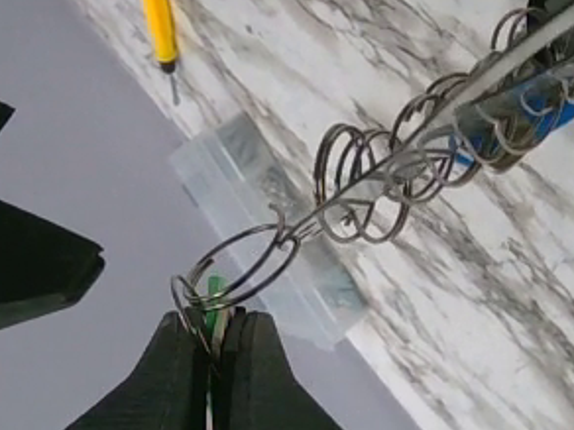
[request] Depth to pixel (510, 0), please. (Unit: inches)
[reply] 12.0 in
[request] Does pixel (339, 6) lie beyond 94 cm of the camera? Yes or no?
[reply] no
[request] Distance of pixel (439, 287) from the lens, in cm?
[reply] 50.6 cm
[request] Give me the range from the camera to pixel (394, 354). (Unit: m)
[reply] 0.650 m
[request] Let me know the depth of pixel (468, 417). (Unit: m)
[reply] 0.594 m
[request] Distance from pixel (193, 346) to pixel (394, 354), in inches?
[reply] 21.6 in
